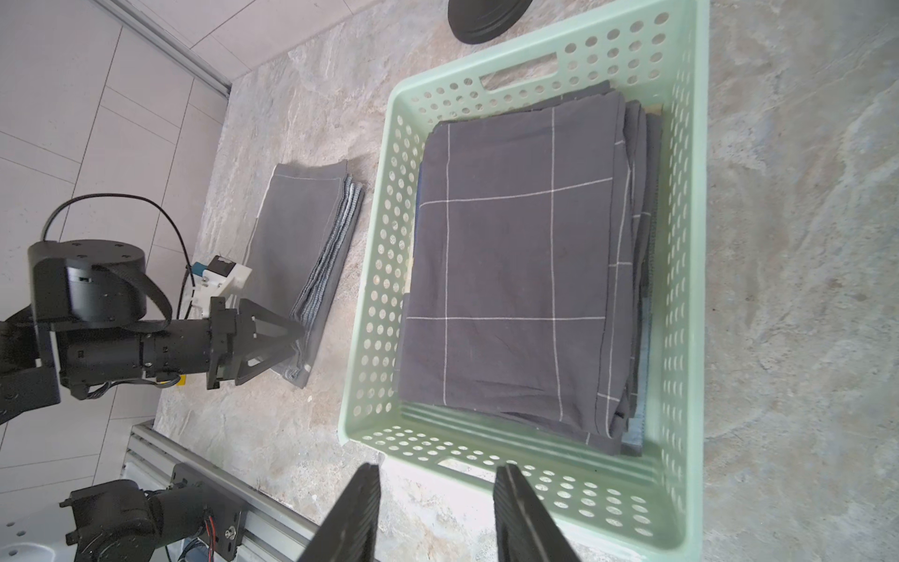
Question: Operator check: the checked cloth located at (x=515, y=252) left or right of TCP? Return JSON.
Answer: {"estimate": "right"}

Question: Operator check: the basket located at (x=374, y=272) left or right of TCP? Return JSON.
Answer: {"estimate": "left"}

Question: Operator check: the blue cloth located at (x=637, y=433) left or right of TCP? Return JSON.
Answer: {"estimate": "right"}

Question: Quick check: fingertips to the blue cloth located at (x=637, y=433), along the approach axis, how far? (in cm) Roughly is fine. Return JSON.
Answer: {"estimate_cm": 11}

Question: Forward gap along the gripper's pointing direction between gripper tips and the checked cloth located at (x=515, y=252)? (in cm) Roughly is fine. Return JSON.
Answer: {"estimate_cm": 19}

